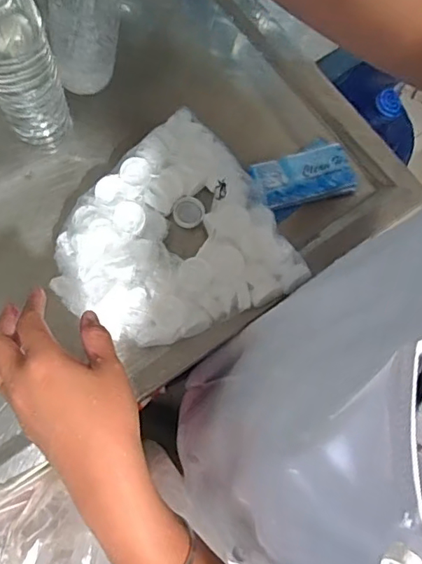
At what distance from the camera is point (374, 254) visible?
33.0cm

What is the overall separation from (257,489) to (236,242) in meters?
0.251

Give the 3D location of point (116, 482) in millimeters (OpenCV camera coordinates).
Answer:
(-55, 113, 289)

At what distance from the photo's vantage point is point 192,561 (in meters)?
0.311

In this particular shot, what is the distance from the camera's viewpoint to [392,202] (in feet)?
1.821

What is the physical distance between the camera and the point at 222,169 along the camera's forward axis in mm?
512

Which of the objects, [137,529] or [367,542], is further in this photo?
[137,529]

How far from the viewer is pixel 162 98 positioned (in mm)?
561

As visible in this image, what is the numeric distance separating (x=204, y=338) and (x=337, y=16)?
0.955ft

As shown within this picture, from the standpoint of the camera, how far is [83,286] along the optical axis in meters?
0.451

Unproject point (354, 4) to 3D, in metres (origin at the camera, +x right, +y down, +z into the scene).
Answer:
(0.100, -0.200, 0.382)

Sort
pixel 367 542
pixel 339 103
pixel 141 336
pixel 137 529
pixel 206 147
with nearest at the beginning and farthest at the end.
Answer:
pixel 367 542 → pixel 137 529 → pixel 141 336 → pixel 206 147 → pixel 339 103

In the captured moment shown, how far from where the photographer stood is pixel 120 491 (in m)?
0.288

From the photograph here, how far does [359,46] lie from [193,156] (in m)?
0.174

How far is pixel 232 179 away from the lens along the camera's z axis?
51.4 centimetres

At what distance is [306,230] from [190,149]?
0.471ft

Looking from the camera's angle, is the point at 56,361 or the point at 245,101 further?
the point at 245,101

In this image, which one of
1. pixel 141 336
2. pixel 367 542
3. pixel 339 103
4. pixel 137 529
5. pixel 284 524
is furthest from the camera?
pixel 339 103

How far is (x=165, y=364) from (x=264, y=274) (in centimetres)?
12.6

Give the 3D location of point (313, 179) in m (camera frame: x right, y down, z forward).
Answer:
(0.100, -0.106, 0.543)

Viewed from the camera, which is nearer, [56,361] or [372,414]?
[372,414]

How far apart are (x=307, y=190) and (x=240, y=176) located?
7.3 centimetres

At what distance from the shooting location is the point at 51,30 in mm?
428
